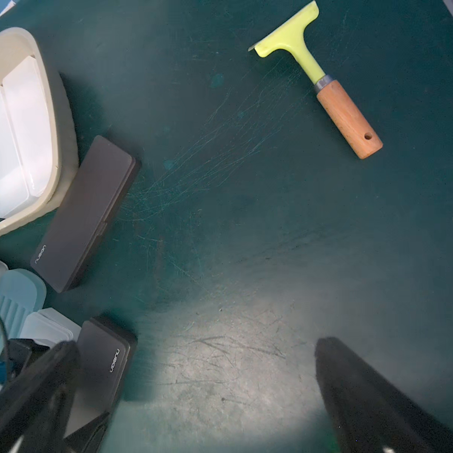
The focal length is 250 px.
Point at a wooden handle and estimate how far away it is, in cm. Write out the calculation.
Position in the image: (357, 131)
Opposite edges: (325, 86), (372, 153)
Span in the image = sqrt((372 - 325)**2 + (153 - 86)**2) = 82 px
Actual span ~ 8.0 cm
Depth = focal length * actual span / span in the image = 250 * 8.0 / 82 = 24.4 cm
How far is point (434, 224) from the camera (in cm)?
25.0
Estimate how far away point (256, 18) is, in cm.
32.0
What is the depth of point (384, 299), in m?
0.26
